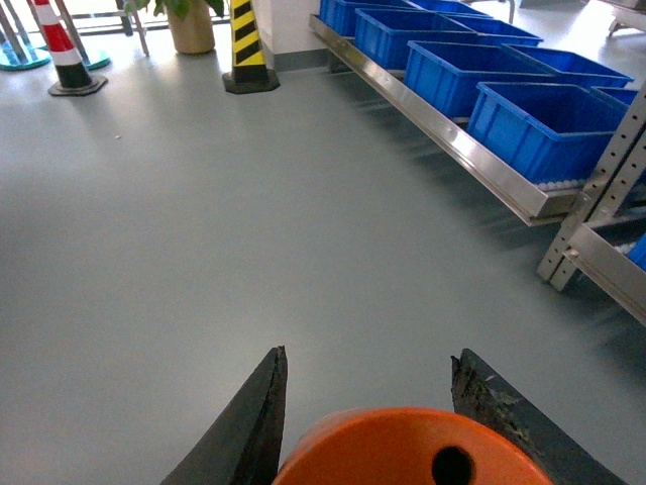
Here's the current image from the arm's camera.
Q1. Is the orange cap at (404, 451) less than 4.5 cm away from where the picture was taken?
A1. no

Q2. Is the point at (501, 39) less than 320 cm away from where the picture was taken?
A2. yes

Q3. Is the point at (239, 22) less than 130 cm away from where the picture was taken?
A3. no

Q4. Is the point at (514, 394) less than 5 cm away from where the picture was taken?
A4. no

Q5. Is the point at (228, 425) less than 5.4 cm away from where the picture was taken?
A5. no

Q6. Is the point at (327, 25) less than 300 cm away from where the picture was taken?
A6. yes

